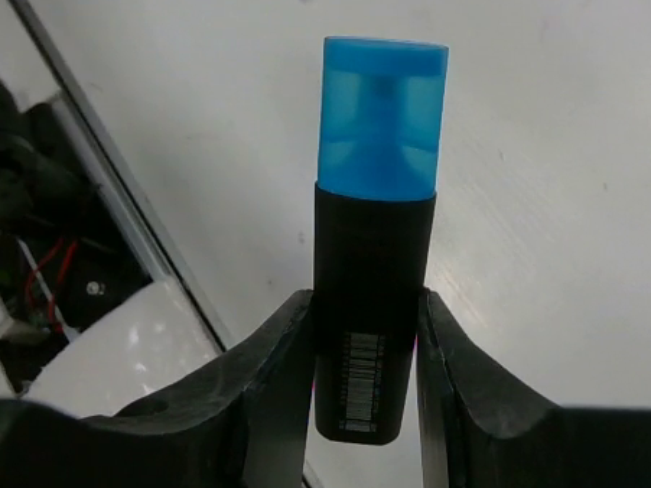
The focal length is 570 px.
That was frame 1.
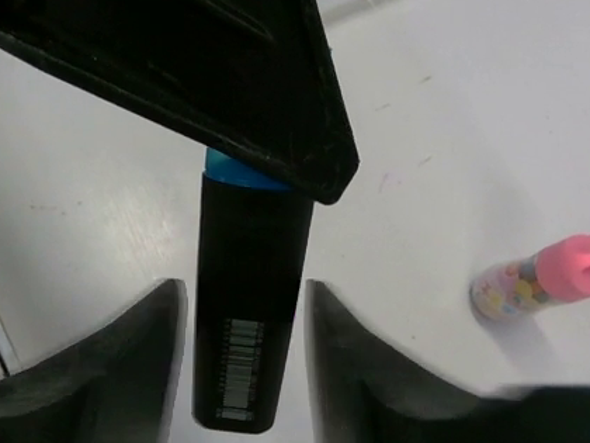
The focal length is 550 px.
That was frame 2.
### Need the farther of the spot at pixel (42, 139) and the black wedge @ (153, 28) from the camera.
spot at pixel (42, 139)

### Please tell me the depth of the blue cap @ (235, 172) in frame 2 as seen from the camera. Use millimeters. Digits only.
134

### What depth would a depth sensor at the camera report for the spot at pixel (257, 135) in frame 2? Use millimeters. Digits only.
125

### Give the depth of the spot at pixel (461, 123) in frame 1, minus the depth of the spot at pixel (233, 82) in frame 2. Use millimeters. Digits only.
302

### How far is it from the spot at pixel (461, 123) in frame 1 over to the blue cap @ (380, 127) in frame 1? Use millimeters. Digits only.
326

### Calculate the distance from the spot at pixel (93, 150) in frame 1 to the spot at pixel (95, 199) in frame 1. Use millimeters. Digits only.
50

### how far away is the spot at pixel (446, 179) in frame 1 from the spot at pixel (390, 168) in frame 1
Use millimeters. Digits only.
305

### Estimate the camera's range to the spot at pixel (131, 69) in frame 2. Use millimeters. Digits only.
112

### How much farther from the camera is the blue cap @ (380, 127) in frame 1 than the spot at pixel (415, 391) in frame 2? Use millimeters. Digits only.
40

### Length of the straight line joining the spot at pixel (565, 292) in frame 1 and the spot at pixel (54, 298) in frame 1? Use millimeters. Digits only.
377

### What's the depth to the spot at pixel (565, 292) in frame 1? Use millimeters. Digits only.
371

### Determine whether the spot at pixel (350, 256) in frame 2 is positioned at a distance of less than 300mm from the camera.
No

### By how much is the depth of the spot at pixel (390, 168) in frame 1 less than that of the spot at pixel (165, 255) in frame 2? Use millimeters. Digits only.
320

